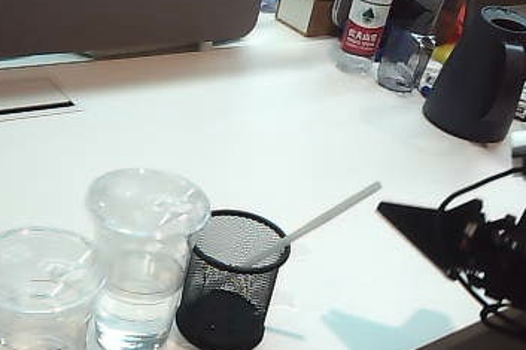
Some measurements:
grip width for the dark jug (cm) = 11.6
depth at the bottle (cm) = 116.6
